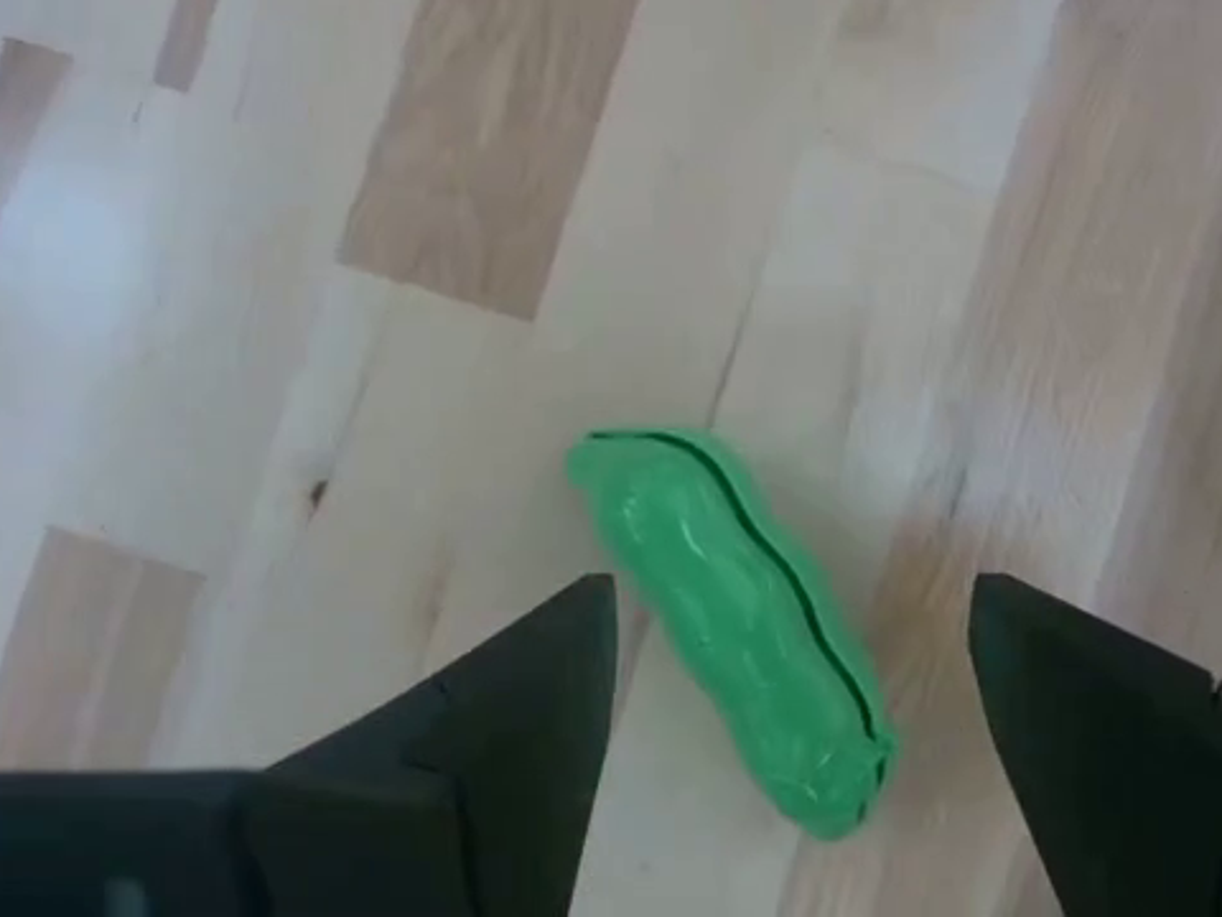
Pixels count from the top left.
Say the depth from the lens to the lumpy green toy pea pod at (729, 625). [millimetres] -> 150 millimetres.
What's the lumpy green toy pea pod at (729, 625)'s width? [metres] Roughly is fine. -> 0.03 metres.
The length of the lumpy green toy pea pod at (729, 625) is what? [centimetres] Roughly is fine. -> 8 centimetres.
